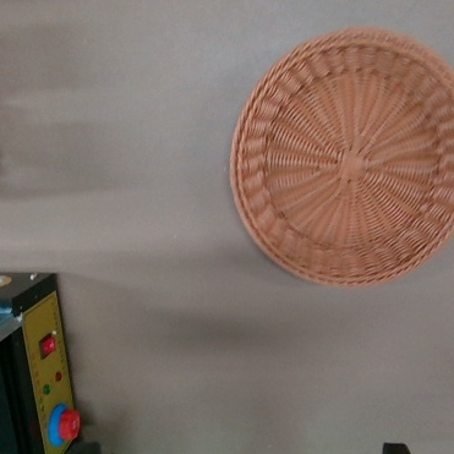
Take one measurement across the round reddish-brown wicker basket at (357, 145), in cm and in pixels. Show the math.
Real span ≈ 29.3 cm
Opposite edges: (297, 275), (414, 40)
Span in the image = √((414 - 297)² + (275 - 40)²) = 263 px
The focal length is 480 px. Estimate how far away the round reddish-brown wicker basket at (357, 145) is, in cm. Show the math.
Depth = focal length × real span / span in the image = 480 × 29.3 / 263 = 53.5 cm
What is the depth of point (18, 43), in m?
0.57
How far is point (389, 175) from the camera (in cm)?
60.0
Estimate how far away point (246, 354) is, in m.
0.70
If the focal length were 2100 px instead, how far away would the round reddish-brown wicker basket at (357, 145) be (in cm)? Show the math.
Depth = focal length × real span / span in the image = 2100 × 29.3 / 263 = 234.0 cm
